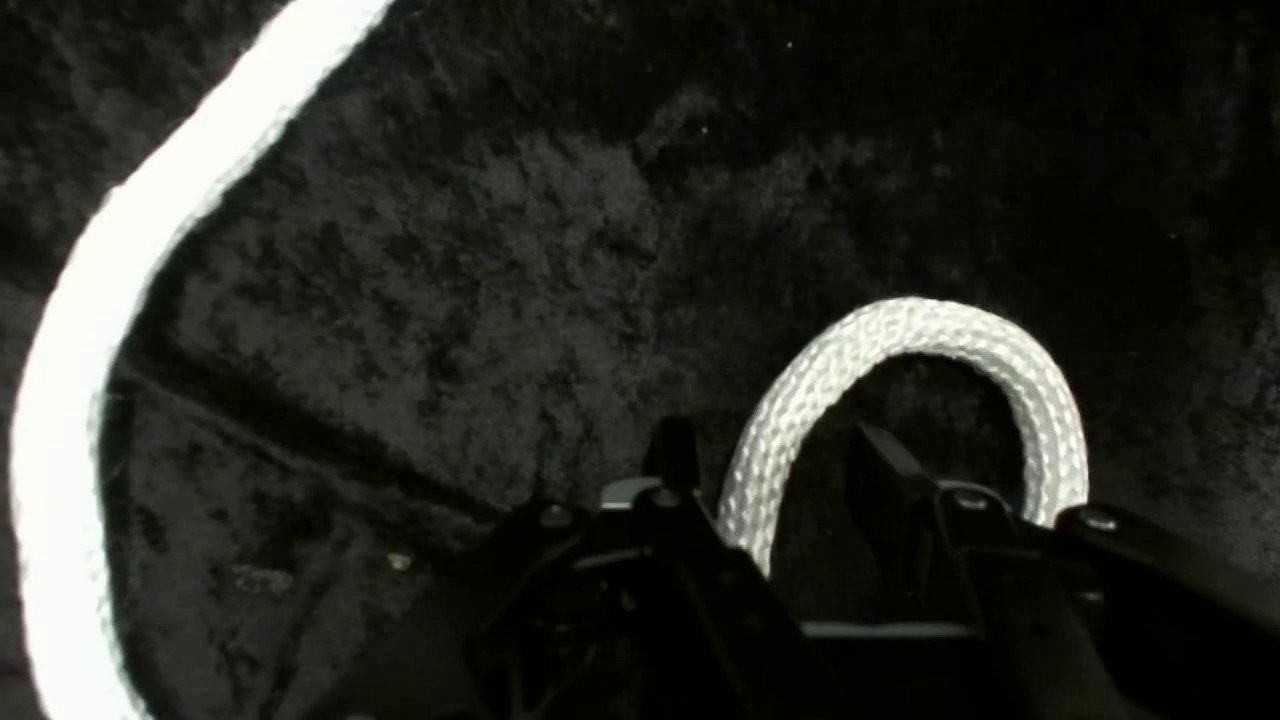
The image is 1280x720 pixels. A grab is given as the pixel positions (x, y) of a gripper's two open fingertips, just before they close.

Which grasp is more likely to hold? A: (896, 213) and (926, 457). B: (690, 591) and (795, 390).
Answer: A

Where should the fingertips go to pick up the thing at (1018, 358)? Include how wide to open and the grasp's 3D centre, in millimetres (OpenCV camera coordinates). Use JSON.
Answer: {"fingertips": [[881, 258], [889, 423]], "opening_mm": 41, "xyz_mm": [60, -6, 181]}

